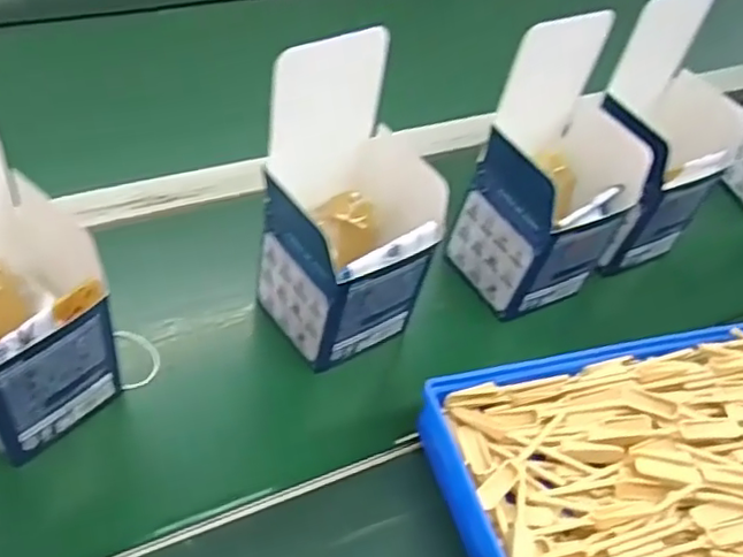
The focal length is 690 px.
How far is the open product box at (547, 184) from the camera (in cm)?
48.6
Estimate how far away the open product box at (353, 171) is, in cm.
43.3
